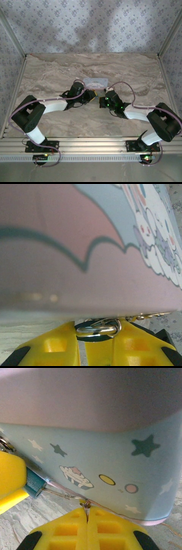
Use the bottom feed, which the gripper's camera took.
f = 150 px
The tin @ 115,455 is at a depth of 0.046 m.
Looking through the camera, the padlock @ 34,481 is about 0.080 m away.
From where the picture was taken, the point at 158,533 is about 0.118 m away.
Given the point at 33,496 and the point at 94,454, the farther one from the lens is the point at 33,496.
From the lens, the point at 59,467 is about 0.069 m away.
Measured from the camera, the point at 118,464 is 0.049 m away.
